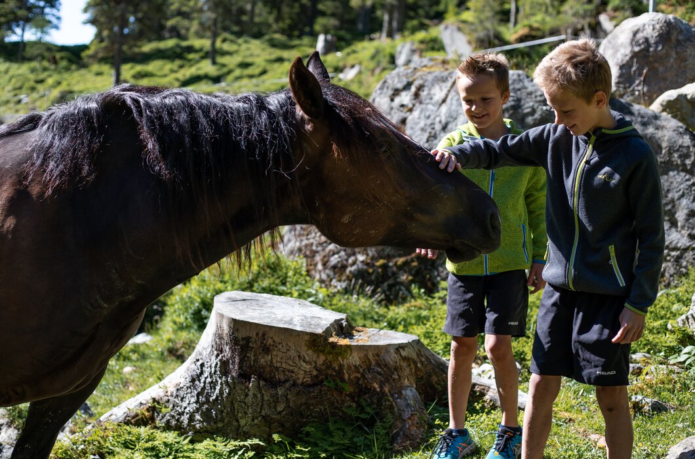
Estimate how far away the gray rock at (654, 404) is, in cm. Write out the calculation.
Endpoints: (630, 403), (674, 408)
Physical size: about 27.0 cm
Size in the image = sqrt((674 - 630)^2 + (408 - 403)^2) = 44 px
Focal length: about 590 px
Depth = focal length * physical size / size in the image = 590 * 27.0 / 44 = 362.0 cm
